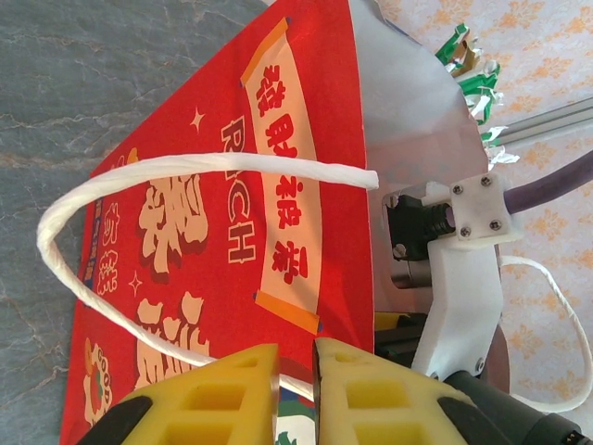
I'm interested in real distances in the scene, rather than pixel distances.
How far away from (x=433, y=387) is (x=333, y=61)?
0.09 meters

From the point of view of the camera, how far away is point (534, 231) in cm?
68.9

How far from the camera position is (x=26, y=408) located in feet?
0.84

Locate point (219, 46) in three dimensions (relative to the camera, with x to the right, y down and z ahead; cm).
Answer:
(-8.6, -20.7, 42.6)

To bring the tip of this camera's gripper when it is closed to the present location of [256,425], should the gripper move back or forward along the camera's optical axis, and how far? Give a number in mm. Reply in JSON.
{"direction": "back", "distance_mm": 37}

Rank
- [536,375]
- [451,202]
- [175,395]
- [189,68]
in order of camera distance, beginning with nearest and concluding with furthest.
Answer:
[175,395], [451,202], [189,68], [536,375]

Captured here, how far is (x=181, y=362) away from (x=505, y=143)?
0.80 m

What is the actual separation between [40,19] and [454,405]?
0.40 m

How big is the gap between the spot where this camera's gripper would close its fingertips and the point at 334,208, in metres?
0.04

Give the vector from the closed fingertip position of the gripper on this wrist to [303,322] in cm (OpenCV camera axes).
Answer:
(0.2, -0.3, 2.3)

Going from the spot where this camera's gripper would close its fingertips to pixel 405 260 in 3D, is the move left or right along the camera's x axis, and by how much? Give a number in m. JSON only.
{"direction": "right", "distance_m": 0.041}

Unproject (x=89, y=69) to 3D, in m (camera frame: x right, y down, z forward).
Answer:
(-0.181, -0.137, 0.323)

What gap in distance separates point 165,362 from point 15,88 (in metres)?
0.25

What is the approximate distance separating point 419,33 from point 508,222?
539 mm

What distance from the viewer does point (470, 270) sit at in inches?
5.26

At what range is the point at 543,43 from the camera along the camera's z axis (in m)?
0.55

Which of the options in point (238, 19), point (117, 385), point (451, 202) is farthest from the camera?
point (238, 19)

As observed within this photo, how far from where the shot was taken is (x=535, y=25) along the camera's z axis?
1.695 feet

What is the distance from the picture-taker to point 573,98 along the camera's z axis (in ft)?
2.13

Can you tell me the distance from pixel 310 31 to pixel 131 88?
0.29 metres

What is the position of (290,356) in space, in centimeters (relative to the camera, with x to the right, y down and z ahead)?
(-0.1, 4.4, 11.9)

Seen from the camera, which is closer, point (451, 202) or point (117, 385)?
point (451, 202)

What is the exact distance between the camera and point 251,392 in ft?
0.22

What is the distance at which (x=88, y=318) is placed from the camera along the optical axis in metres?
0.26

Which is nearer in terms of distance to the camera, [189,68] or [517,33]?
[189,68]

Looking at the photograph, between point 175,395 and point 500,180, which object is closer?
point 175,395

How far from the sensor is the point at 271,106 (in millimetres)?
130
